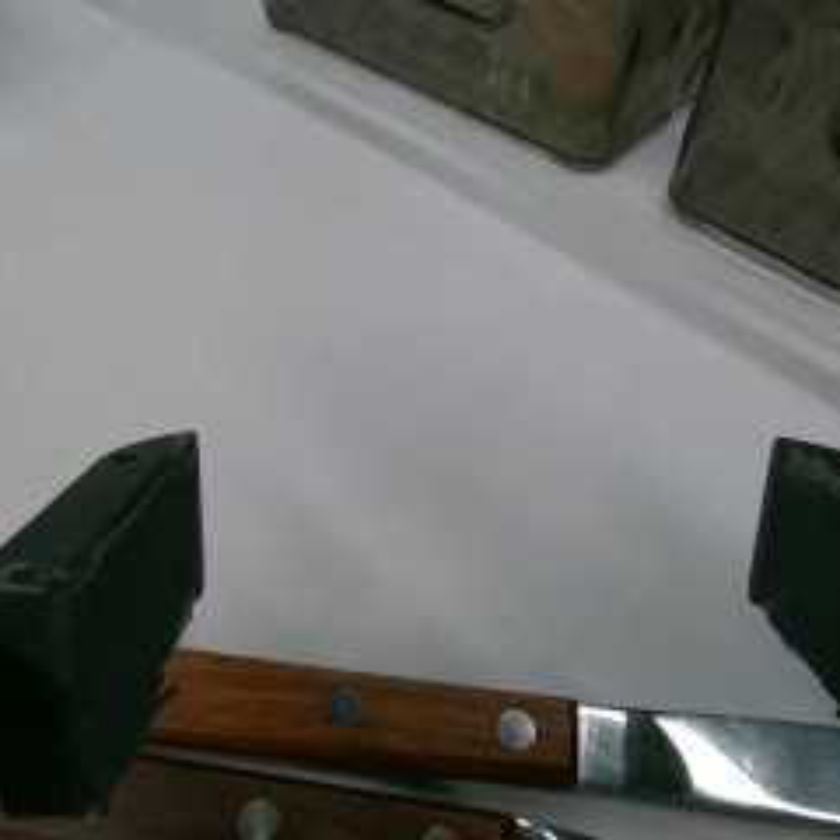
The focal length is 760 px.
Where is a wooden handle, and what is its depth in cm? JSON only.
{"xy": [362, 722], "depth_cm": 11.8}
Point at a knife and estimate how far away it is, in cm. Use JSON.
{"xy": [250, 708], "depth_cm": 11.9}
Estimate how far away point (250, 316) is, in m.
0.186
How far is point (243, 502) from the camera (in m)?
0.153
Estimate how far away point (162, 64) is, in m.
0.266
